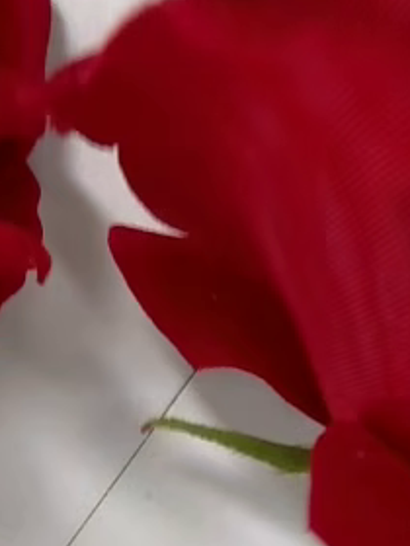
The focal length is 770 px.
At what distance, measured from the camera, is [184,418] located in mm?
102

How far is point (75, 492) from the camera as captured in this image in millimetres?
105

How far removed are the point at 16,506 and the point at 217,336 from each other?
0.130ft

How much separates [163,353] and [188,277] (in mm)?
12

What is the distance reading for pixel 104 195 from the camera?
0.106 m

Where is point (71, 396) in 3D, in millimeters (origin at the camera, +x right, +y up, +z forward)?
(-18, -17, 106)

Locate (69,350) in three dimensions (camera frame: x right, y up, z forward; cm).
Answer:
(-1.8, -1.1, 10.7)

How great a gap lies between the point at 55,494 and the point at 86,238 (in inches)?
1.40

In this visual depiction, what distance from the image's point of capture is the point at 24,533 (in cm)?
10.7

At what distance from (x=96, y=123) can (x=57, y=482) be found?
0.048 m

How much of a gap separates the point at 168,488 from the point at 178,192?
39mm

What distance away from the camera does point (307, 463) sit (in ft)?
0.319

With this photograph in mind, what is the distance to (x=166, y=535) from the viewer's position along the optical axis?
0.102 meters

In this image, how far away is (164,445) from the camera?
10.3 centimetres

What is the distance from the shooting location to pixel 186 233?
0.326 ft

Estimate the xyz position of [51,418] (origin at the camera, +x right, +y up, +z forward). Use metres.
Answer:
(-0.021, -0.020, 0.107)

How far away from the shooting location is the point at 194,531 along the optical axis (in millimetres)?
101
